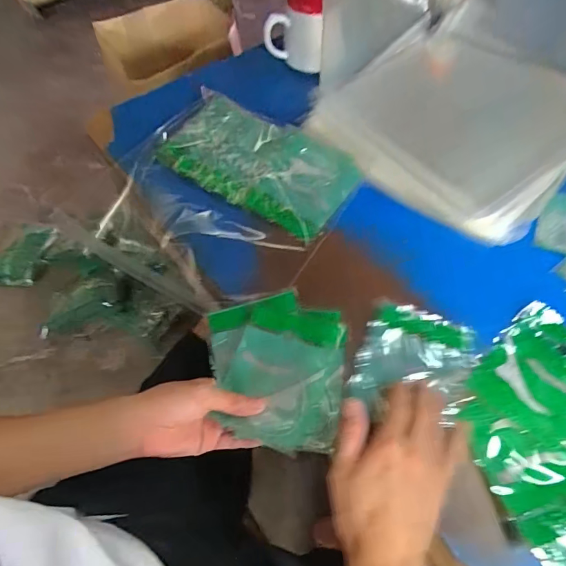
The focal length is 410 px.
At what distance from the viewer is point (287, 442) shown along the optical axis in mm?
372

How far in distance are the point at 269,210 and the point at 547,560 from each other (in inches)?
17.98

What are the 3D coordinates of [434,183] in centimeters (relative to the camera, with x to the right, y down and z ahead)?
(19.3, -12.3, 52.0)

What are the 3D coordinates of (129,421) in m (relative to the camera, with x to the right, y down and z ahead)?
(-0.140, 0.129, 0.372)

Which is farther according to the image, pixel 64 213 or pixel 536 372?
pixel 64 213

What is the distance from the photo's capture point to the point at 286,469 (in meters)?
1.055

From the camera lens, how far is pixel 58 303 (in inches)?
52.38

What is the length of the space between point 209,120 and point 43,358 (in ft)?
3.401

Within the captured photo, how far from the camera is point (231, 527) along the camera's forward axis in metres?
0.485

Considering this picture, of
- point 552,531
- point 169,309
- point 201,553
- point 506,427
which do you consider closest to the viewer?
point 552,531

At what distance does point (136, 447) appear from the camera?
37.1 cm

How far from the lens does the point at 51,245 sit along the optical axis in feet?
4.695

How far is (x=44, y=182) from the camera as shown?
1.797 m

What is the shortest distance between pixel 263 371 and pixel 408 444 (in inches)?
6.42

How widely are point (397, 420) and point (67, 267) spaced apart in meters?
1.307

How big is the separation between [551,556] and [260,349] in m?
0.318

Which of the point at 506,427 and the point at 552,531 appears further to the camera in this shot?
the point at 506,427

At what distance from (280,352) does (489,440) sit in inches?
8.60

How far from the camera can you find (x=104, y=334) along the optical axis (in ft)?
4.208

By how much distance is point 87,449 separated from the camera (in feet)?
1.221

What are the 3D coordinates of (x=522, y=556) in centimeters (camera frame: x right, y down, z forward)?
(20.1, 22.9, 31.3)

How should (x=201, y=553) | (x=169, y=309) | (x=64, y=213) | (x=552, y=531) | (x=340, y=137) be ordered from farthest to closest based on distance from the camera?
(x=64, y=213) → (x=169, y=309) → (x=340, y=137) → (x=201, y=553) → (x=552, y=531)

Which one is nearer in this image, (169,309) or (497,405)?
(497,405)
